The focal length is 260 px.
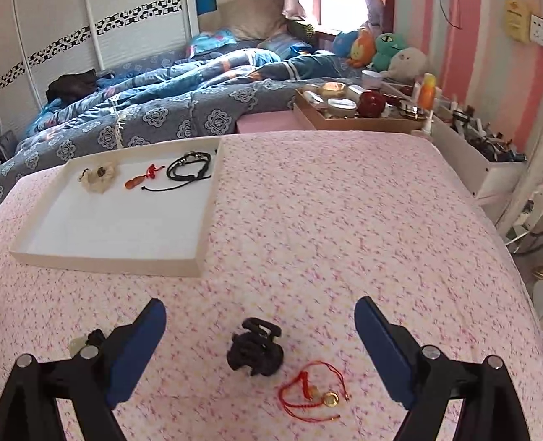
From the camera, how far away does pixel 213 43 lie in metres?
1.80

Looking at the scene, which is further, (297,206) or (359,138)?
(359,138)

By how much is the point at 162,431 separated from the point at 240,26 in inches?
101.28

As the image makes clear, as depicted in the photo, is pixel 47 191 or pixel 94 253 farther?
pixel 47 191

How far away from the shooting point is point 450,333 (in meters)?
0.20

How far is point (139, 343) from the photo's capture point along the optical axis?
0.08 meters

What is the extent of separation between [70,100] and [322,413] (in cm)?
245.9

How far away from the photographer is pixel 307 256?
0.918 feet

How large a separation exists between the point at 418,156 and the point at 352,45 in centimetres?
105.6

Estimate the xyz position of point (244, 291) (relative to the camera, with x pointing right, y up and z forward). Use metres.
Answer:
(-0.027, -0.071, 0.252)

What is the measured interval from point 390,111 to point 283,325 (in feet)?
1.98

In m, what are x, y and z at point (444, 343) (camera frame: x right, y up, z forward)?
(0.178, -0.123, 0.198)

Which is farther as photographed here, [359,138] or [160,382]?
[359,138]

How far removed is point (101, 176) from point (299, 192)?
34.0 centimetres

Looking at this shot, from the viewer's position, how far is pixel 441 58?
0.69 metres

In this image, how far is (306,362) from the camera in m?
0.20

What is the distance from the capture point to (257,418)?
6.54 inches

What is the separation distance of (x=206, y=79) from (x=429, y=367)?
1410 millimetres

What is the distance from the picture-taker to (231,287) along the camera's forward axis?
0.838ft

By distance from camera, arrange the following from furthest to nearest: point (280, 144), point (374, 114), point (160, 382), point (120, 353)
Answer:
1. point (374, 114)
2. point (280, 144)
3. point (160, 382)
4. point (120, 353)

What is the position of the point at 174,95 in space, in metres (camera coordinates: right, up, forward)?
(-0.491, 0.648, 1.158)

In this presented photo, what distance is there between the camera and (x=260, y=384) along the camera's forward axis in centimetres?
18.8

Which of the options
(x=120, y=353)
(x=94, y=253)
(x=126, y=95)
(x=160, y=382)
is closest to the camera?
(x=120, y=353)
